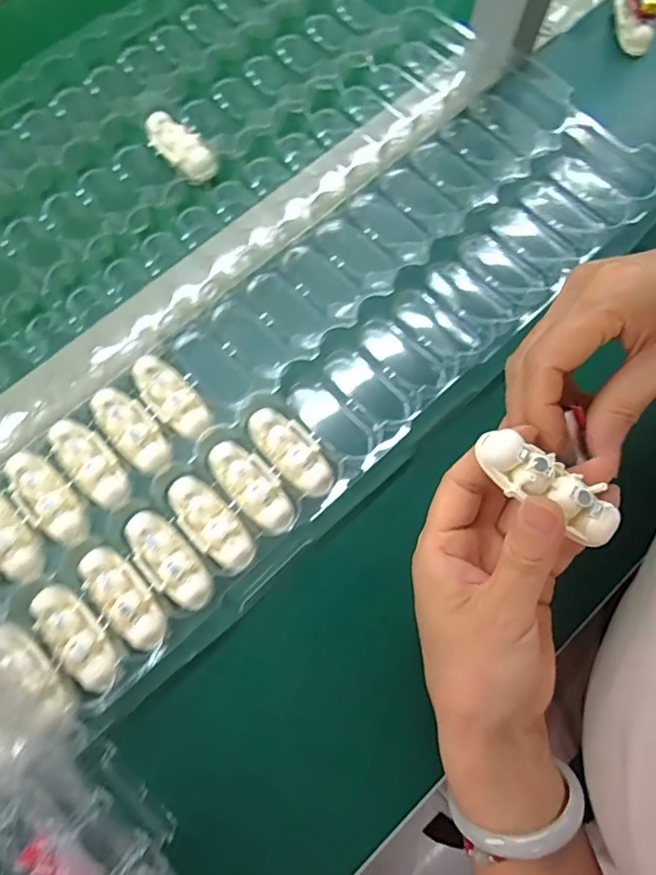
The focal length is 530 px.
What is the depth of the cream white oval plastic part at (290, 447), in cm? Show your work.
Edge pixels: (253, 413), (330, 490)
Physical size ≈ 6.5 cm
Apparent size = sqrt((330 - 253)^2 + (490 - 413)^2) = 109 px
Distance from the camera = focal length * physical size / apparent size = 530 * 6.5 / 109 = 31.6 cm
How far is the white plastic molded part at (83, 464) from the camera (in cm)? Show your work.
Edge pixels: (55, 423), (124, 504)
Physical size ≈ 6.2 cm
Apparent size = sqrt((124 - 55)^2 + (504 - 423)^2) = 106 px
Distance from the camera = focal length * physical size / apparent size = 530 * 6.2 / 106 = 31.0 cm
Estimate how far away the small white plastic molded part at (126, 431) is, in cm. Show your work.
Edge pixels: (99, 391), (164, 468)
Physical size ≈ 6.1 cm
Apparent size = sqrt((164 - 99)^2 + (468 - 391)^2) = 101 px
Distance from the camera = focal length * physical size / apparent size = 530 * 6.1 / 101 = 32.0 cm
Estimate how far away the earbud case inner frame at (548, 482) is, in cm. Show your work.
Edge pixels: (479, 438), (616, 530)
Physical size ≈ 6.7 cm
Apparent size = sqrt((616 - 479)^2 + (530 - 438)^2) = 165 px
Distance from the camera = focal length * physical size / apparent size = 530 * 6.7 / 165 = 21.5 cm
